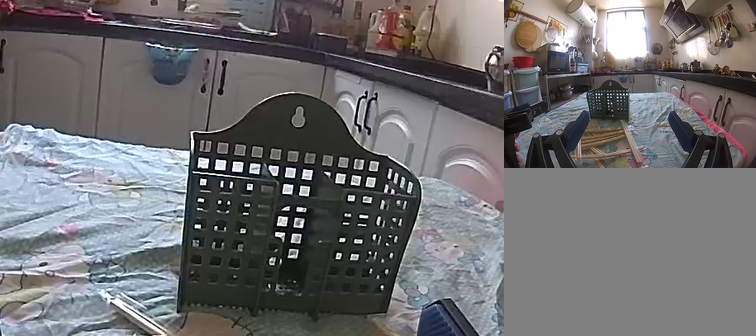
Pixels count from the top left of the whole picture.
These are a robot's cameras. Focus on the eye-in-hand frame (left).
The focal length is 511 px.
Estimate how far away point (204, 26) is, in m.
1.933
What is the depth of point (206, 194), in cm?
35.3
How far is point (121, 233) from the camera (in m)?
0.485
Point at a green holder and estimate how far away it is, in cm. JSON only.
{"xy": [291, 219], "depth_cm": 37.2}
